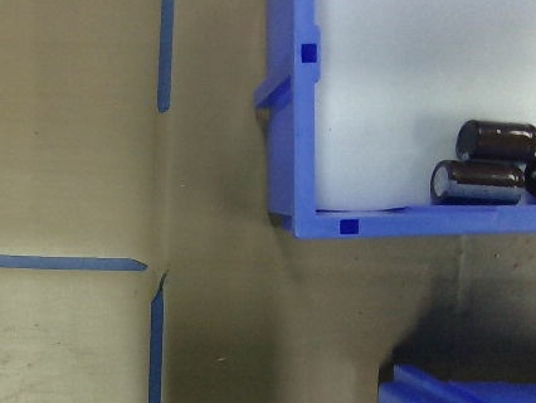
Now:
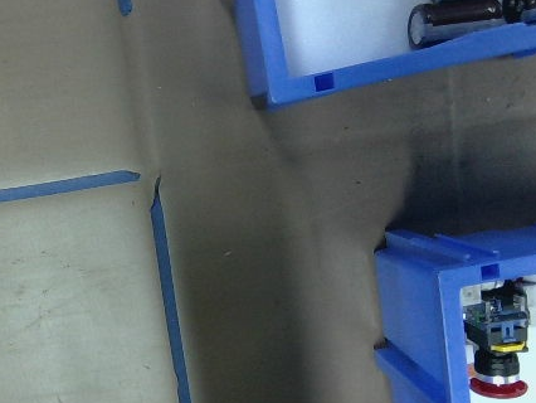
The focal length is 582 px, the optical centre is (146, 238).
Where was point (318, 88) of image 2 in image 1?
[342, 231]
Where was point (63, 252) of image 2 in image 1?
[57, 329]
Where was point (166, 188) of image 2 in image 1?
[171, 284]
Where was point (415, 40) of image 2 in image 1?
[437, 192]
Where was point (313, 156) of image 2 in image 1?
[321, 279]
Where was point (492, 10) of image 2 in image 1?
[515, 178]
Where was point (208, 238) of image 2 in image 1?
[204, 341]
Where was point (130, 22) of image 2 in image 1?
[165, 119]
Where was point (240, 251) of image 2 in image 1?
[234, 359]
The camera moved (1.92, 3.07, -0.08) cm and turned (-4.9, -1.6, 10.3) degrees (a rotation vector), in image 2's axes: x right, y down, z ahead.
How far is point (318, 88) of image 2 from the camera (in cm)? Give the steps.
Same point in image 1: (342, 231)
Lens distortion: small
Corrected for the turn = (342, 231) rotated by (4.9, 1.6, -10.3) degrees = (353, 144)
Disparity in y = 144 - 88 = 56 px
Pixels from centre = 144 - 238 = -94 px
Depth = (focal length * move down - pixels from centre * move ahead) / disparity = (582 * 3.07 - (-94) * (-0.08)) / 56 = (1786.74 - 7.52) / 56 = 1779.22 / 56 = 31.8 cm
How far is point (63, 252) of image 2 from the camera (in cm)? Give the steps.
Same point in image 1: (57, 329)
Lens distortion: small
Corrected for the turn = (57, 329) rotated by (4.9, 1.6, -10.3) degrees = (87, 291)
Disparity in y = 291 - 252 = 39 px
Pixels from centre = 291 - 238 = 53 px
Depth = (focal length * move down - pixels from centre * move ahead) / disparity = (582 * 3.07 - 53 * (-0.08)) / 39 = (1786.74 - (-4.24)) / 39 = 1790.98 / 39 = 45.9 cm
